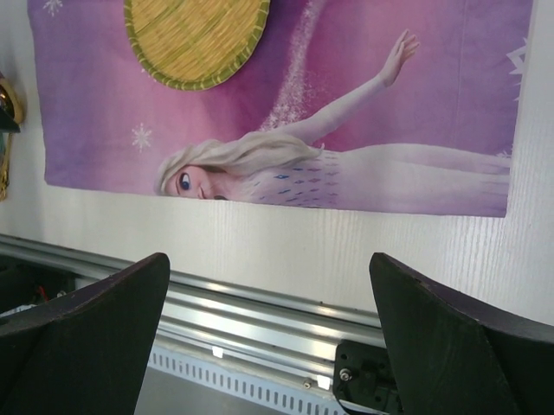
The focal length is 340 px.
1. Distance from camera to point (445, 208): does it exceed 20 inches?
no
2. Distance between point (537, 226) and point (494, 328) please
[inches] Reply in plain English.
11.3 inches
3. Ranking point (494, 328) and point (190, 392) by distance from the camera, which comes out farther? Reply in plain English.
Probably point (190, 392).
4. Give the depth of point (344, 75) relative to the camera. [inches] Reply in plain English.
It's 12.9 inches away.
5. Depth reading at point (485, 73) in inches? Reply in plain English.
About 11.2 inches.
